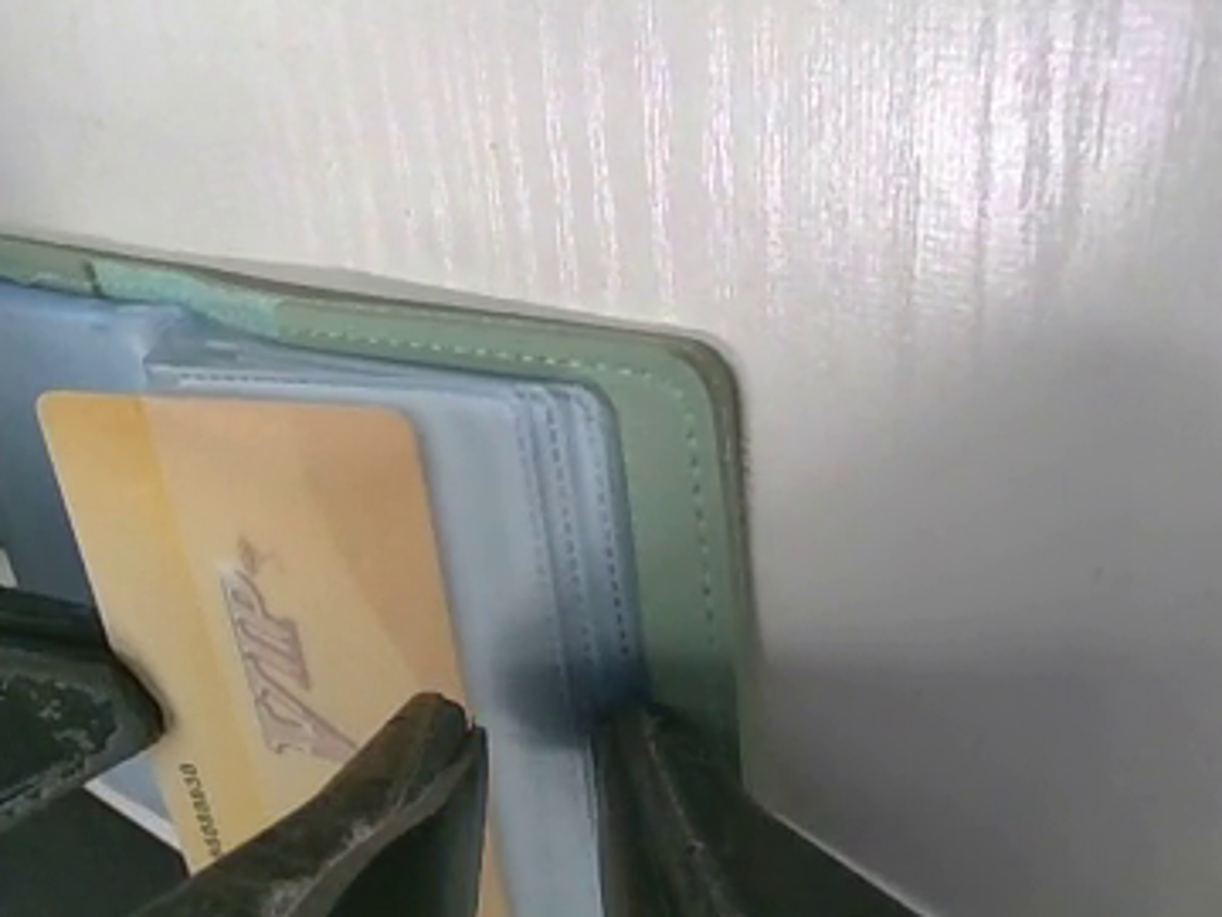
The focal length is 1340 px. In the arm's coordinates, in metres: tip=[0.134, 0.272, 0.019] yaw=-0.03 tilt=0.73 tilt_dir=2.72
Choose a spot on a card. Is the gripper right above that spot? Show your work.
Card: pixel (252, 534)
Going straight down, the gripper lands at: (567, 707)
Offset right in the image ≈ -0.044 m
Offset up in the image ≈ 0.009 m
Image right, in the arm's axes = (cos(yaw), sin(yaw)) = (cos(-0.03), sin(-0.03)) = (1.000, -0.030)
Image up, in the arm's axes = (-sin(yaw), cos(yaw)) = (0.030, 1.000)
Move = offset right × image right + offset up × image up = -0.044 × (1.000, -0.030) + 0.009 × (0.030, 1.000) = (-0.044, 0.010) m
Target = tip + move = (0.134, 0.272) + (-0.044, 0.010) = (0.090, 0.282) m
Distance to move = √((-0.044)² + 0.010²) = 0.045 m
Lined up (within 0.02 m)? 0.045 ≥ 0.02, so no
